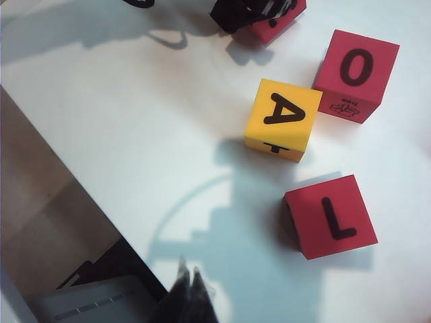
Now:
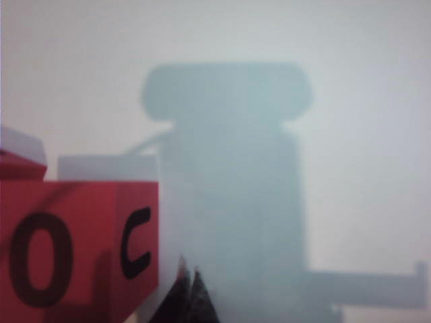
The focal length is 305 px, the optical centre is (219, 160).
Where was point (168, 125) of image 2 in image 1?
out of view
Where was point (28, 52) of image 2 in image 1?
out of view
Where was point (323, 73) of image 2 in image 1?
out of view
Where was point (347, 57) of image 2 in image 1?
out of view
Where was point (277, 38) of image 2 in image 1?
out of view
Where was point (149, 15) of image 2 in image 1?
out of view
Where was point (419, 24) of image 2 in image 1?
out of view
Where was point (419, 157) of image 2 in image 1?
out of view
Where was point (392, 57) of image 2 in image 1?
out of view
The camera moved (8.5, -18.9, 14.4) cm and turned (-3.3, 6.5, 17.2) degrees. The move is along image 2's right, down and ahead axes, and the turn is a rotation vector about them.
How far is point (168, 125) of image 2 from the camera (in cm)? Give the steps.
Same point in image 1: out of view, so can't triangulate
Estimated depth: about 15.6 cm
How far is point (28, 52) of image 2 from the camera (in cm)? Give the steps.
Same point in image 1: out of view, so can't triangulate
Estimated depth: about 16.7 cm
